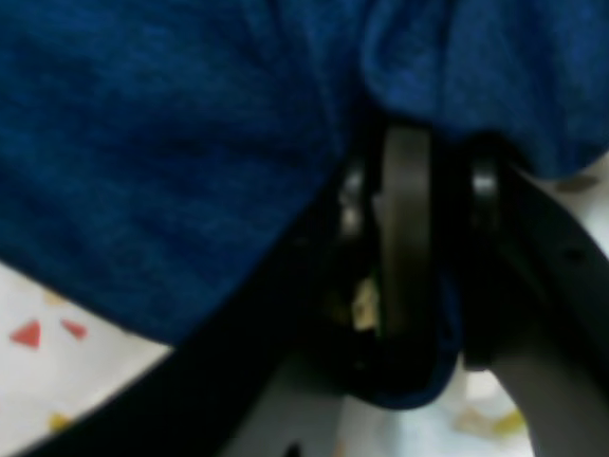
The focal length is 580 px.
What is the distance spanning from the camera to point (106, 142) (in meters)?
0.124

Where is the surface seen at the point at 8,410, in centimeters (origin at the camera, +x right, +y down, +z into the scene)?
(-7.1, 4.5, 16.6)

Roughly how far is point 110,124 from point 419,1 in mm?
64

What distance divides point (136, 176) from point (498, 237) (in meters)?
0.075

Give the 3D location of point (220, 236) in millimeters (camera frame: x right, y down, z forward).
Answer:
(-16, 1, 123)

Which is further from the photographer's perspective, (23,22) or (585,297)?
(23,22)

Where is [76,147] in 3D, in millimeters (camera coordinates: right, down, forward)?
(-43, -16, 126)

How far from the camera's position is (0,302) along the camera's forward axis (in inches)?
6.12

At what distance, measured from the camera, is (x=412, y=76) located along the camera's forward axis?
3.85 inches

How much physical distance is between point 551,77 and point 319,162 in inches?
1.81

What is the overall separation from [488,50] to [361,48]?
2.2 centimetres

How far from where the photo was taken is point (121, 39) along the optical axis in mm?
115

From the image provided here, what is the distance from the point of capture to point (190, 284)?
12.8 centimetres

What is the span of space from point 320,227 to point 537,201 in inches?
1.34

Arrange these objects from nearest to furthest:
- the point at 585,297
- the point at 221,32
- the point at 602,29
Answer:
the point at 585,297 < the point at 602,29 < the point at 221,32

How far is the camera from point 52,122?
0.412 ft

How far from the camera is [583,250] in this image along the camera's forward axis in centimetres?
7.6

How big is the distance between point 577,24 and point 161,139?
0.265ft

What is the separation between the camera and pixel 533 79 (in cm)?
9.3

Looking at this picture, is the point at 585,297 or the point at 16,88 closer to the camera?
the point at 585,297

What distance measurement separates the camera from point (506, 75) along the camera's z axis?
0.093m

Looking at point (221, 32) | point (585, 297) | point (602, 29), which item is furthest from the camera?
point (221, 32)

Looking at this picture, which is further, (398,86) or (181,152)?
(181,152)
